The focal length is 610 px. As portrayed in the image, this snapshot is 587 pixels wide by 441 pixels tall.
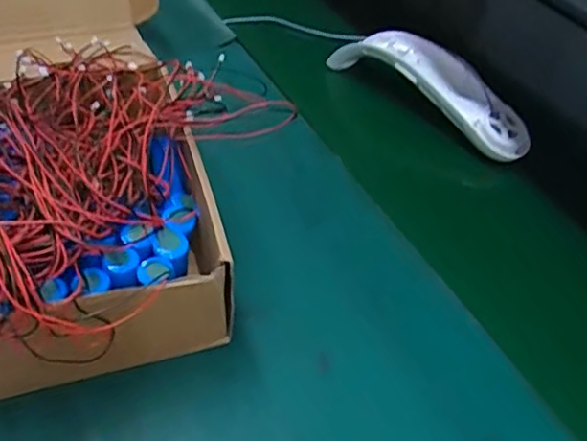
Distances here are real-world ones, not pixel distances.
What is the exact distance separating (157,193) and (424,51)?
320mm

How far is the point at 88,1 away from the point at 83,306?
386mm

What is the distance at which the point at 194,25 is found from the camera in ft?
1.99

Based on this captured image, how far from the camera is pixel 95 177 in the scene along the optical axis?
1.061ft

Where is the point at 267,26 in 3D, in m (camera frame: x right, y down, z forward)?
(-0.026, -0.198, 0.627)

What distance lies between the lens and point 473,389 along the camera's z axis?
13.93 inches

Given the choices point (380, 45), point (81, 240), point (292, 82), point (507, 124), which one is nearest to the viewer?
point (81, 240)

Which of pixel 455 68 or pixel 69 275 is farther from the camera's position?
pixel 455 68

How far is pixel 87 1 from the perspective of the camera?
570 mm

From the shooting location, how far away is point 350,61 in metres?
0.59

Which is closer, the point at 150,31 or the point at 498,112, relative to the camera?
the point at 498,112

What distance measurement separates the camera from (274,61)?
61.1cm

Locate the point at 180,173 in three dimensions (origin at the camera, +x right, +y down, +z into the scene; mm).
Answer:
(-67, -28, 365)

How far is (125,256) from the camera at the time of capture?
30.5 centimetres

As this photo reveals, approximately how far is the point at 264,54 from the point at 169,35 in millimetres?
94

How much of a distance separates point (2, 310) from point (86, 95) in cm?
15.9

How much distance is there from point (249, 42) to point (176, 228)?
34.2 centimetres

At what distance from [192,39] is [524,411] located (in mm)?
454

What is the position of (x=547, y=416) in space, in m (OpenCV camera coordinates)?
(0.139, 0.107, 0.336)

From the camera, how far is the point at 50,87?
384 millimetres

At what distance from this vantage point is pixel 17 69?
1.245 feet

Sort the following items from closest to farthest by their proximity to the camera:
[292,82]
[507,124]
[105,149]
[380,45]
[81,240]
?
[81,240] < [105,149] < [507,124] < [380,45] < [292,82]

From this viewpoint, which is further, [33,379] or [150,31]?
[150,31]
